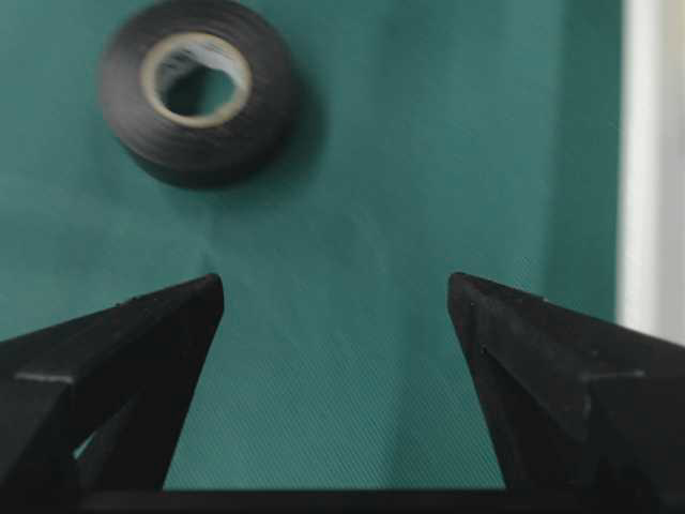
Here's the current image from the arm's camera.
**Question:** Need the closer of pixel (207, 318) and pixel (374, 268) to the camera.
**Answer:** Pixel (207, 318).

**Question:** Need the closer of pixel (597, 432) and pixel (480, 198) to the camera.
**Answer:** Pixel (597, 432).

**Question:** Give me the direct distance from pixel (374, 268) to pixel (460, 362).
**Answer:** 4.5 centimetres.

**Question:** Find the distance between pixel (480, 198) and pixel (207, 318).
**Answer:** 14.3 centimetres.

**Question:** What depth does the camera see pixel (207, 125) at?
**Answer:** 24.1 centimetres.

